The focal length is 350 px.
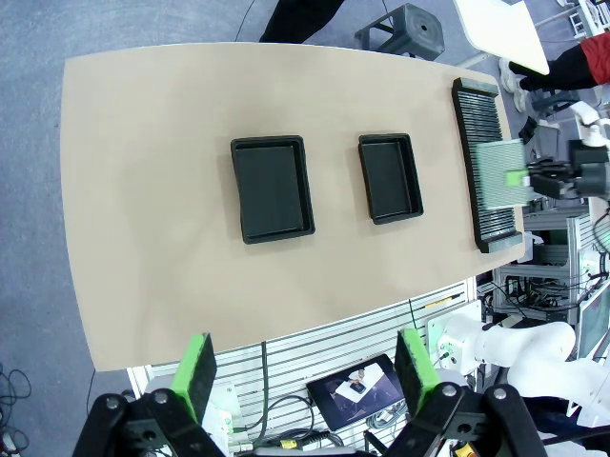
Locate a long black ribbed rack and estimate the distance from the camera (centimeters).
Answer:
[478,119], 84.7 centimeters

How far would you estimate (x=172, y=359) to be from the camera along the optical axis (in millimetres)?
569

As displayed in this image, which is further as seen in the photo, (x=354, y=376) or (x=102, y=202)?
(x=354, y=376)

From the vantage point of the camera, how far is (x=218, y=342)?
1.979 feet

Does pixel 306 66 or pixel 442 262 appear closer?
pixel 306 66

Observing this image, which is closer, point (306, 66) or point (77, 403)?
point (306, 66)

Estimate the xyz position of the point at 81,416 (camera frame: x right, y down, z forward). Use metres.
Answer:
(-1.050, 0.862, 1.194)

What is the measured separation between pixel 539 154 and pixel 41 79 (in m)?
3.50

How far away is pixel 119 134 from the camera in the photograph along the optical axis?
534 millimetres

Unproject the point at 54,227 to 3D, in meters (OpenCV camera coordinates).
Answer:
(-1.058, -0.024, 1.177)

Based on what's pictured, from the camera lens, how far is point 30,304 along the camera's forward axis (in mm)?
1125

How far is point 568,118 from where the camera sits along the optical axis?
8.389ft

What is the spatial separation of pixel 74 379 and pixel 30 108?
4.054 ft

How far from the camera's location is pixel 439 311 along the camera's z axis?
3.220 feet

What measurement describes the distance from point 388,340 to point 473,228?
15.21 inches

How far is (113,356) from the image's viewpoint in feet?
1.73

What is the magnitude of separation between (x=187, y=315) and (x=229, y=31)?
1.45 meters

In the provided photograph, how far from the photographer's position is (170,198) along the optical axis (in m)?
0.57
